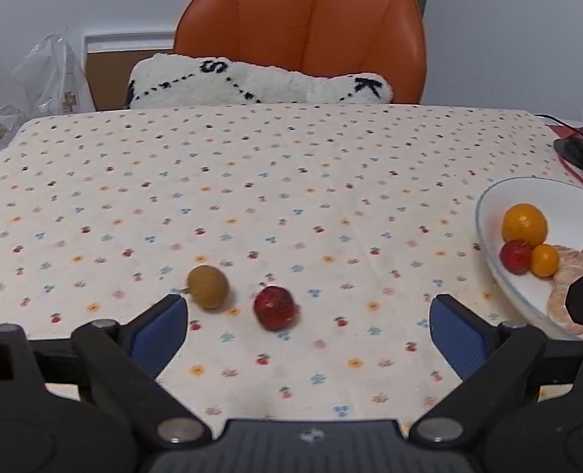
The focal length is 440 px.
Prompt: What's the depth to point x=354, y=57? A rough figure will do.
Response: I'd say 30 in.

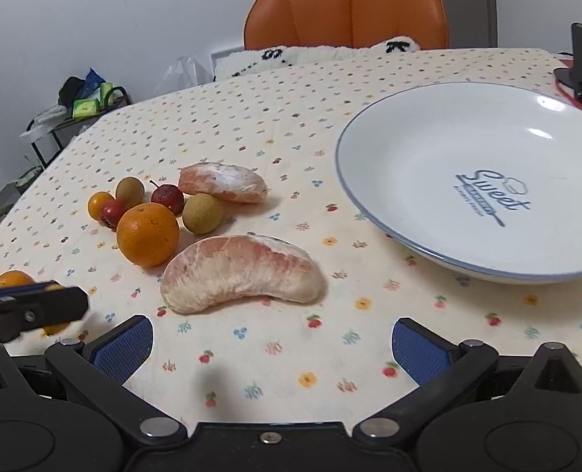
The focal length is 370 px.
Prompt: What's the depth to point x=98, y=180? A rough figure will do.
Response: I'd say 14 in.

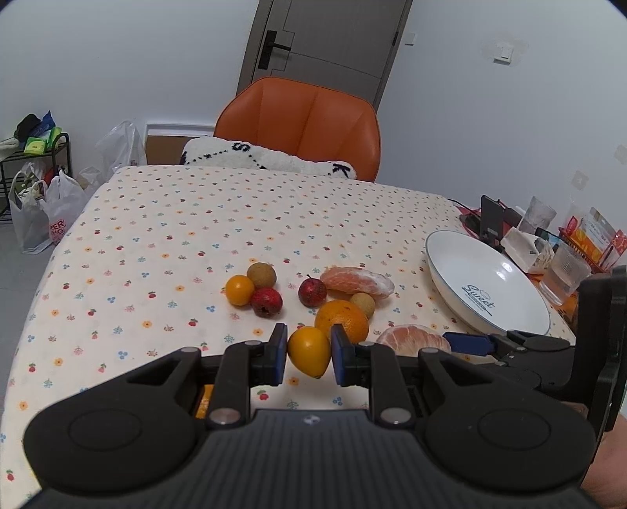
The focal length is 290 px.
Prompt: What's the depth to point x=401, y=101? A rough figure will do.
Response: I'd say 57 in.

